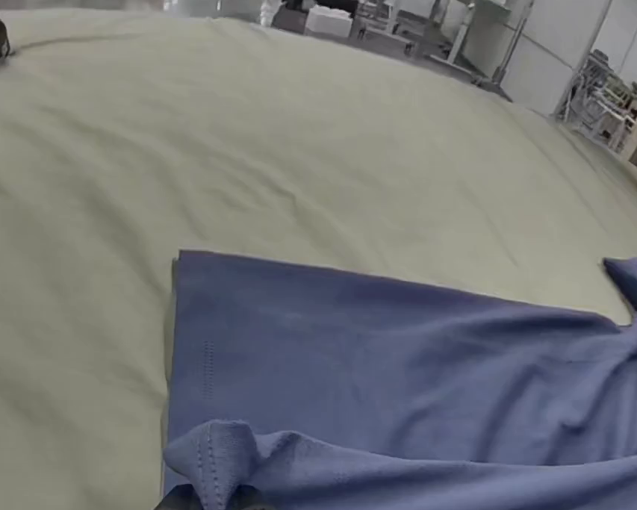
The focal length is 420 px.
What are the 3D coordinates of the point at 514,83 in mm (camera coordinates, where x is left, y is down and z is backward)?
(-1572, -1336, -2995)

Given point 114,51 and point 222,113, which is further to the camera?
point 114,51

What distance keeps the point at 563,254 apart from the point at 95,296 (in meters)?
0.445

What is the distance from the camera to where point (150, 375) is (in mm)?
180

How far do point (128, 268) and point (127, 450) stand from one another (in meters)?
0.109

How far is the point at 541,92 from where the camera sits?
265.5 cm

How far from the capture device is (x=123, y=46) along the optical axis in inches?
20.07

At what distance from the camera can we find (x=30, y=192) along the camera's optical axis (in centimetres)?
24.6

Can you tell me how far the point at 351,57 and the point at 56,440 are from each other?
75.4 centimetres

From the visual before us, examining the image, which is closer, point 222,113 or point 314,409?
point 314,409

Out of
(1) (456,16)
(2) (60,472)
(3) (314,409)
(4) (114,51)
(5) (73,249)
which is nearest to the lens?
(2) (60,472)

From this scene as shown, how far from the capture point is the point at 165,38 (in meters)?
0.572

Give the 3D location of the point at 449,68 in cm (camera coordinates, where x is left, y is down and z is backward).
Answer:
(-120.4, -162.0, -345.1)

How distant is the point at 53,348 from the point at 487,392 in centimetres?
24.3

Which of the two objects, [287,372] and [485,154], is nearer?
[287,372]

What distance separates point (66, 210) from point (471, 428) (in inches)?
11.14

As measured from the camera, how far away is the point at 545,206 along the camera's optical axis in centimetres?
50.2

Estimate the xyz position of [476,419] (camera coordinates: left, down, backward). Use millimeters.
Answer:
(-93, 89, -222)

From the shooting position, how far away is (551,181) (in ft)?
1.921

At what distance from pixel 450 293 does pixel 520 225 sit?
19.8cm

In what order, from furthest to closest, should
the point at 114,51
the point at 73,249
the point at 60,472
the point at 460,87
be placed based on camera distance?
the point at 460,87 → the point at 114,51 → the point at 73,249 → the point at 60,472

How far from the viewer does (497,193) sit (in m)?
0.468

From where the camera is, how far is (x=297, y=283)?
0.250 m
